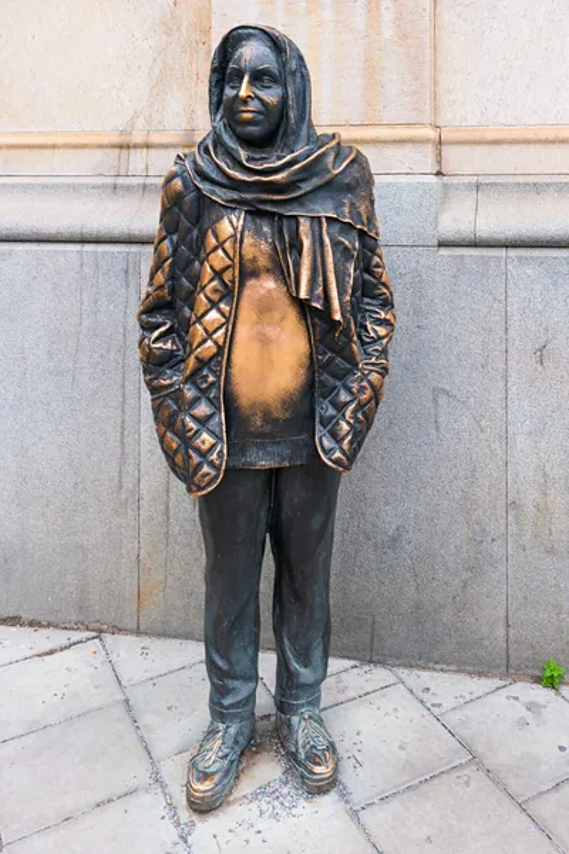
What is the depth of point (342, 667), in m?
3.840
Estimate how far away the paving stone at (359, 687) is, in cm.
362.9
